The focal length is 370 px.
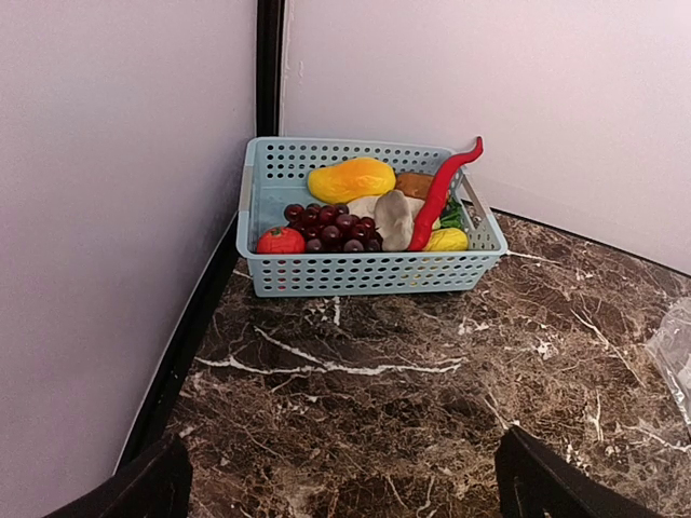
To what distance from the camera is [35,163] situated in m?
0.159

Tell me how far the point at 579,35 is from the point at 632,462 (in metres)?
0.553

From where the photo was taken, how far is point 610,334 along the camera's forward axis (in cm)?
43.0

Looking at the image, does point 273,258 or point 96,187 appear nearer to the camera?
point 96,187

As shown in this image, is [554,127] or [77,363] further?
[554,127]

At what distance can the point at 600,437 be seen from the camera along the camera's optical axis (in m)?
0.330

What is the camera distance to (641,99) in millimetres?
384

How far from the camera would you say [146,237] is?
31.0 cm

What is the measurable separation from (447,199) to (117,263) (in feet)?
1.362

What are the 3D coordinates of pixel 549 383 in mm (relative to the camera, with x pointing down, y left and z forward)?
(146, -253, 375)

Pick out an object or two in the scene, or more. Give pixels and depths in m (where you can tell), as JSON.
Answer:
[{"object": "food", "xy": [355, 210]}, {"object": "red fruit", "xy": [281, 240], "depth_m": 0.382}, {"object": "blue mesh basket", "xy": [366, 283]}]

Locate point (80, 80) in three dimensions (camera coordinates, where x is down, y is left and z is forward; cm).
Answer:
(-11.3, 16.1, 17.5)

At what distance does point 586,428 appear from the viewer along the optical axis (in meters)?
0.337

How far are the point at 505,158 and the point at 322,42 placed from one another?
12.81 inches

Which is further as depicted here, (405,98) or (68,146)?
(405,98)

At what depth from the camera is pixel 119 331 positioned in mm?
286

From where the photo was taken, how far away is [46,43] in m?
0.137

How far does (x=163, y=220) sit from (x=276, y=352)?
0.576 feet
